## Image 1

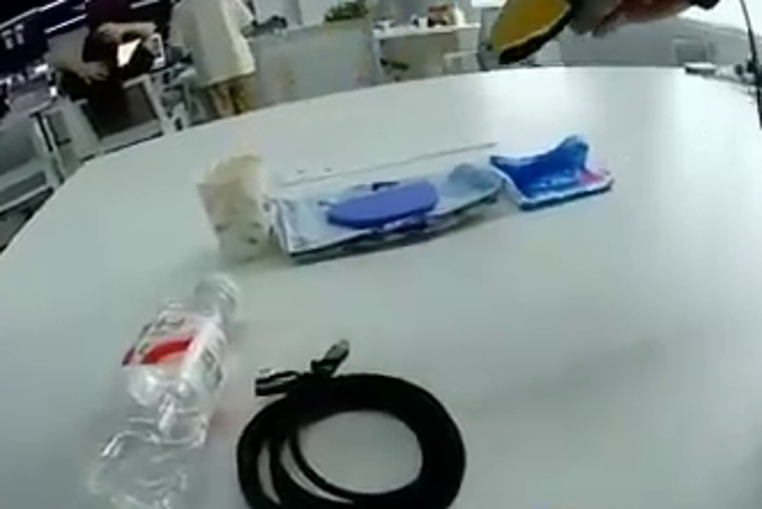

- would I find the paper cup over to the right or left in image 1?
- Left.
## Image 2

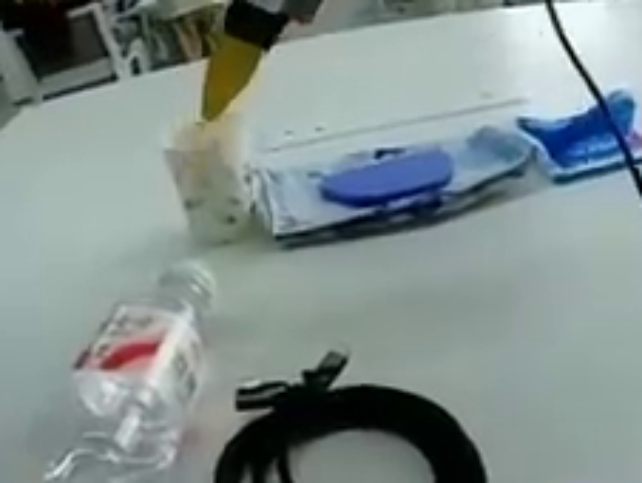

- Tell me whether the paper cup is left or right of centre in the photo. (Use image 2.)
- Left.
